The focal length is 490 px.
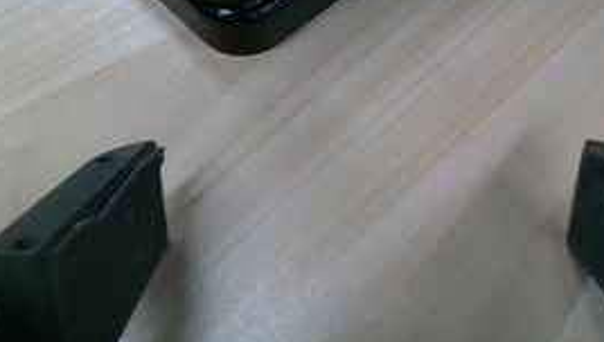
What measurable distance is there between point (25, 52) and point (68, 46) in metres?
0.010

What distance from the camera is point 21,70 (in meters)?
0.120

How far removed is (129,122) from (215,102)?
0.020 m

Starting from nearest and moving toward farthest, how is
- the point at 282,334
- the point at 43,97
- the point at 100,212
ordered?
the point at 100,212
the point at 282,334
the point at 43,97

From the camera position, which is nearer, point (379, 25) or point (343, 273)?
point (343, 273)

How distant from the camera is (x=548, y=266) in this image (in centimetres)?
9.9

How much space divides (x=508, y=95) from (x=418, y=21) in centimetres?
3.0

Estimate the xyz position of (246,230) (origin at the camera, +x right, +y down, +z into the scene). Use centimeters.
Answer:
(-1.1, 1.2, 10.3)

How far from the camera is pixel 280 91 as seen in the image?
11.6 centimetres

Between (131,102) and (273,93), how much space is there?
3.4 cm

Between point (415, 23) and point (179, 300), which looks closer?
point (179, 300)

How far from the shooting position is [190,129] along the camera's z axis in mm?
113

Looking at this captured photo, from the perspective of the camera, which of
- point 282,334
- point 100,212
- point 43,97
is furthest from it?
point 43,97

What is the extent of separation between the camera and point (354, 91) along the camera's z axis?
116mm

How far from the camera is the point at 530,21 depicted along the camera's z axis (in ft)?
0.404

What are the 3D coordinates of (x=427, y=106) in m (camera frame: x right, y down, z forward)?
(0.030, -0.015, 0.114)

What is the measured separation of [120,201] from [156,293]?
0.032 metres

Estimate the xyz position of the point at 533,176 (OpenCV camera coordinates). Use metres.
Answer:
(0.051, 0.001, 0.106)

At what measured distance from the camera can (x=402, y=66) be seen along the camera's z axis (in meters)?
0.119

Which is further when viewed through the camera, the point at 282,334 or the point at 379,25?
the point at 379,25

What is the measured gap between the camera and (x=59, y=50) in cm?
12.3

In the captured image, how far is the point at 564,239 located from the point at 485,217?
1.6 centimetres

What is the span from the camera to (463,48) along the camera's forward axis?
12.0 cm
